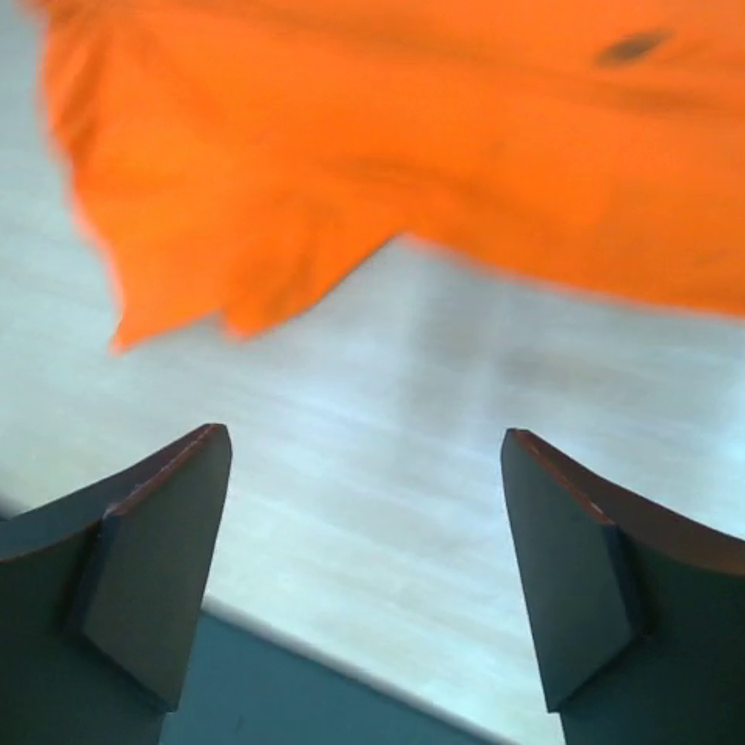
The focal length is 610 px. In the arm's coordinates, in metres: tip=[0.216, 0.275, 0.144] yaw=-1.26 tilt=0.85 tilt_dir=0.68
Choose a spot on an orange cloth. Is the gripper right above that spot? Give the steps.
Orange cloth: at (644, 151)
Where the gripper would land: (481, 386)
Gap right in the image: about 0.062 m
Gap up in the image: about 0.096 m
Image right, in the arm's axes = (cos(yaw), sin(yaw)) = (cos(-1.26), sin(-1.26)) = (0.306, -0.952)
Image up, in the arm's axes = (-sin(yaw), cos(yaw)) = (0.952, 0.306)
Move = gap right * image right + gap up * image up = 0.062 * (0.306, -0.952) + 0.096 * (0.952, 0.306) = (0.110, -0.030) m
New position = tip + move = (0.216, 0.275) + (0.110, -0.030) = (0.326, 0.245) m
Distance to move = sqrt(0.110^2 + (-0.030)^2) = 0.114 m
Lined up (within 0.02 m)? 0.114 >= 0.02, so no
